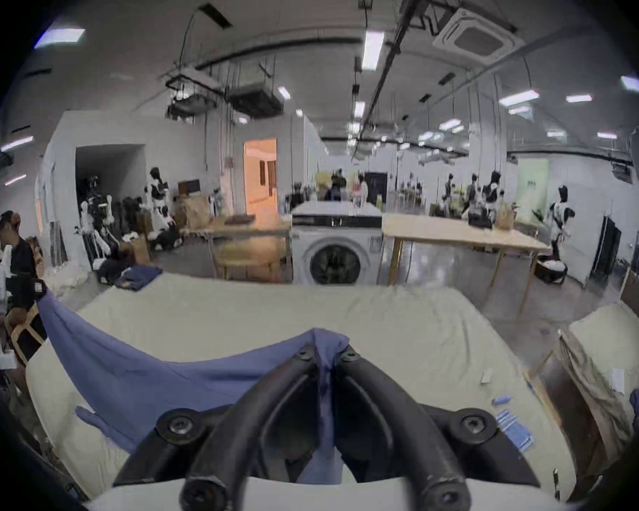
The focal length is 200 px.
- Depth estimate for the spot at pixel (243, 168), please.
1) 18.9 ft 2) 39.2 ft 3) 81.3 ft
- 1) 18.9 ft
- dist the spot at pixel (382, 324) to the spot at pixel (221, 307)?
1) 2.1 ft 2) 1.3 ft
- 1) 2.1 ft
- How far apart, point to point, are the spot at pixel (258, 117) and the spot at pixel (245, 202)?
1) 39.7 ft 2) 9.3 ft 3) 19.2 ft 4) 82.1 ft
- 2) 9.3 ft
